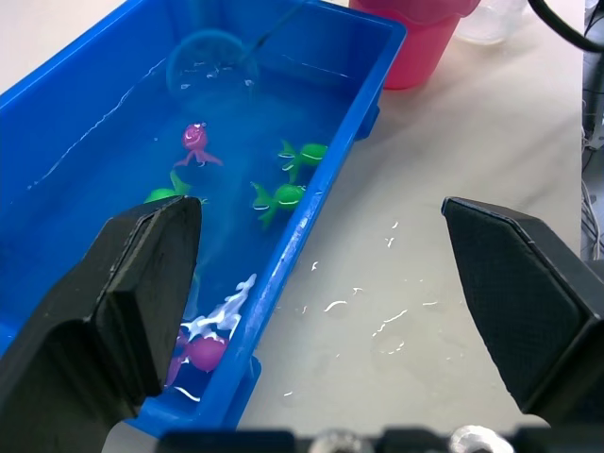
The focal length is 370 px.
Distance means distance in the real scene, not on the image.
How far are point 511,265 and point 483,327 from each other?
1.8cm

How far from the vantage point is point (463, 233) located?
0.295ft

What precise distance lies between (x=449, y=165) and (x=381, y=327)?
167 mm

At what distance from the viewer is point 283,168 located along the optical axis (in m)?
0.274

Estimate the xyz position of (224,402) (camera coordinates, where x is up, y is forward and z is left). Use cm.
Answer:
(-6.8, 14.2, 2.9)

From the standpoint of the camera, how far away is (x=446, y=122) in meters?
0.358

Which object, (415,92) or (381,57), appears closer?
(381,57)

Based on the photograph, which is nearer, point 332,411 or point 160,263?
point 160,263

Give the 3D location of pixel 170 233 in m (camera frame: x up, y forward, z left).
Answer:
(-0.002, 0.073, 0.026)

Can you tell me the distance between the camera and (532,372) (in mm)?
65

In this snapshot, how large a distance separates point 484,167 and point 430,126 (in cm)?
6.3

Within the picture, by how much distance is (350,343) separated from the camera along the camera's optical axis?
235mm

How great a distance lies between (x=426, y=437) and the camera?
46 mm

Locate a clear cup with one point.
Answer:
(490, 17)

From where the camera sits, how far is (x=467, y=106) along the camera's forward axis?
37.4cm

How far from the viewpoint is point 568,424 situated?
0.199ft

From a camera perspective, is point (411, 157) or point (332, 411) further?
point (411, 157)

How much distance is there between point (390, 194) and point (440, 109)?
0.131m
